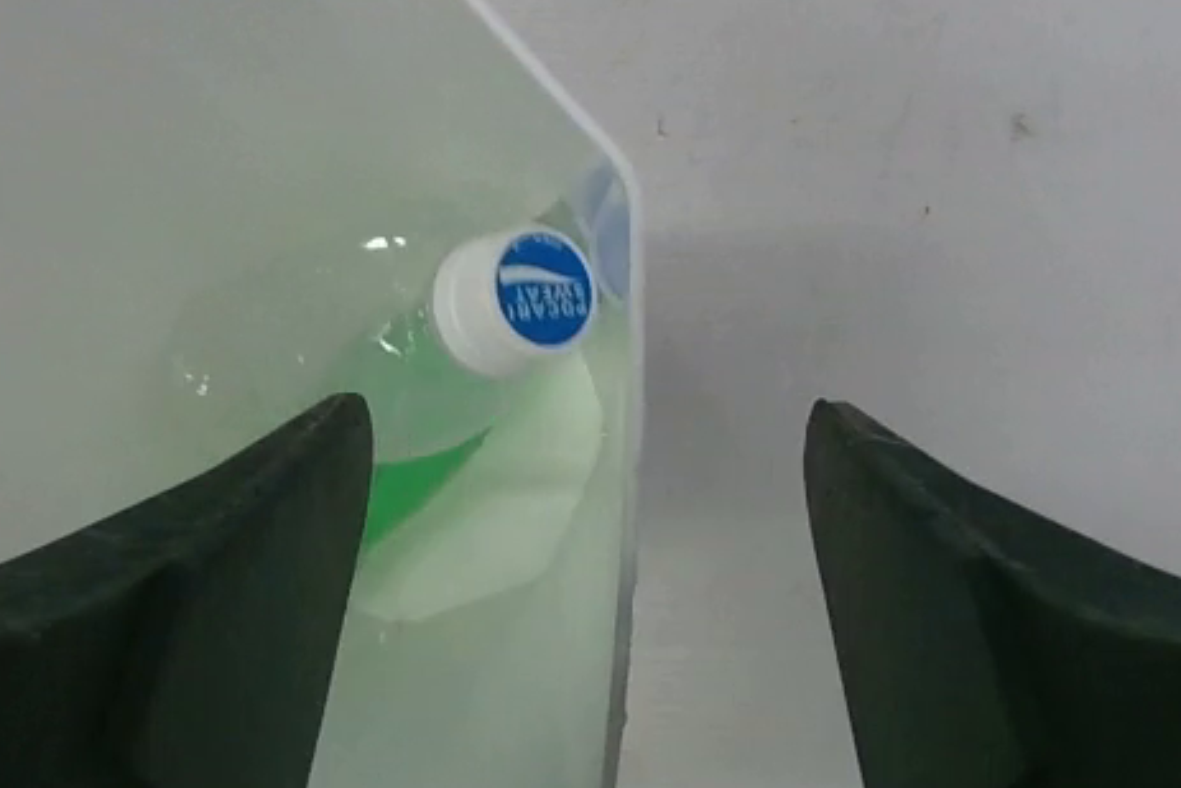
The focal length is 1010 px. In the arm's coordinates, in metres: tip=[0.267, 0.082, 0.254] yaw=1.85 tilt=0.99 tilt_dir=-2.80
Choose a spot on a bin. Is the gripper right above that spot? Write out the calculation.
Bin: at (121, 31)
Spot straight below the gripper: (658, 410)
Gap right in the image ≈ -0.101 m
Gap up in the image ≈ 0.078 m
Image right, in the arm's axes = (cos(yaw), sin(yaw)) = (cos(1.85), sin(1.85)) = (-0.276, 0.961)
Image up, in the arm's axes = (-sin(yaw), cos(yaw)) = (-0.961, -0.276)
Move = gap right × image right + gap up × image up = -0.101 × (-0.276, 0.961) + 0.078 × (-0.961, -0.276) = (-0.047, -0.119) m
Target = tip + move = (0.267, 0.082) + (-0.047, -0.119) = (0.220, -0.037) m
Distance to move = √((-0.047)² + (-0.119)²) = 0.128 m
Lined up (within 0.02 m)? 0.128 ≥ 0.02, so no
